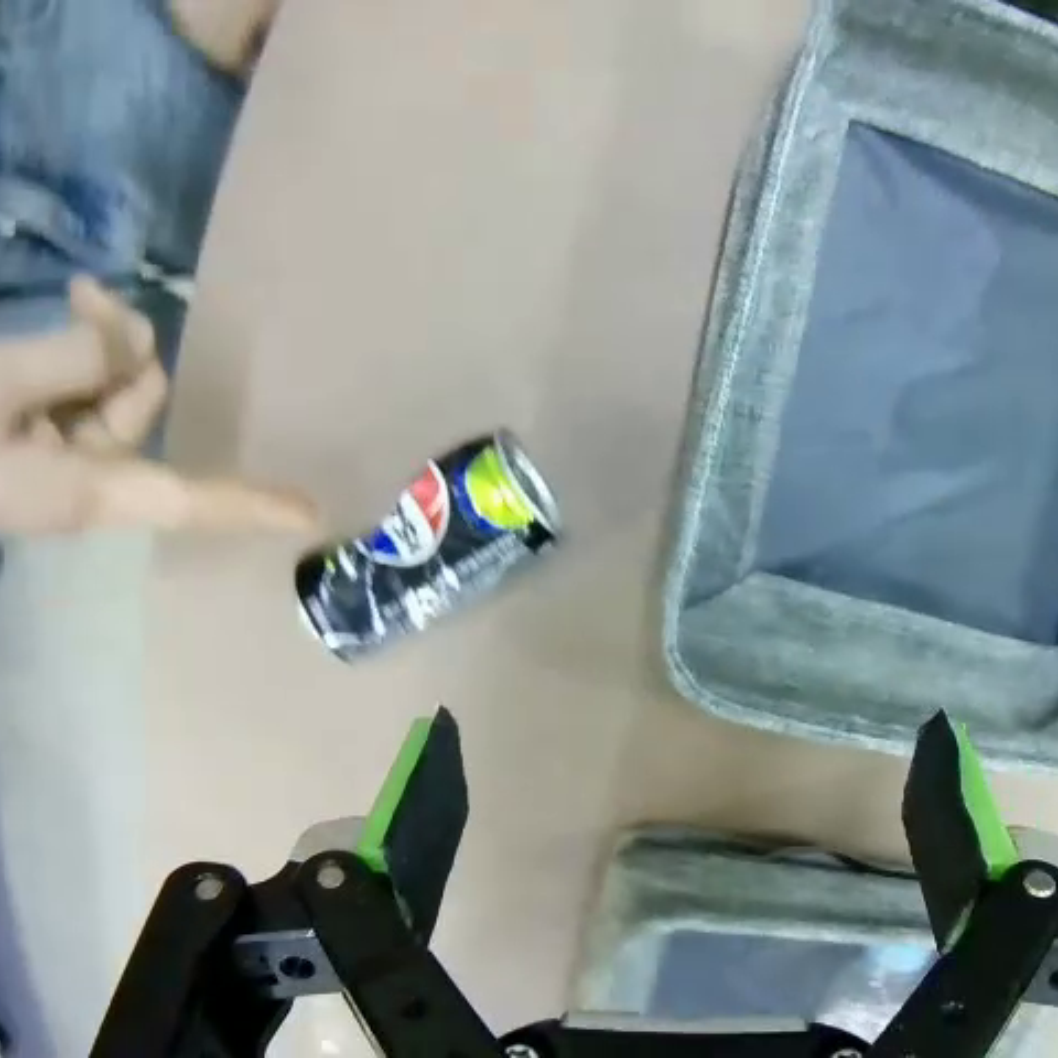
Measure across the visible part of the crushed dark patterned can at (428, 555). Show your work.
Actual span ≈ 4.6 cm
Edges: (394, 506), (461, 602)
Span in pixels = √((461 - 394)² + (602 - 506)²) = 117 px
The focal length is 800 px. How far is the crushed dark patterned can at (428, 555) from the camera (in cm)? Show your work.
Depth = focal length · actual span / span in pixels = 800 · 4.6 / 117 = 31.5 cm
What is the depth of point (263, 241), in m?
0.331
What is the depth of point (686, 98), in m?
0.319
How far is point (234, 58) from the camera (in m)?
0.371
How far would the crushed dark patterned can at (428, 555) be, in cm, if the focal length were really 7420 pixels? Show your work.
Depth = focal length · actual span / span in pixels = 7420 · 4.6 / 117 = 291.7 cm
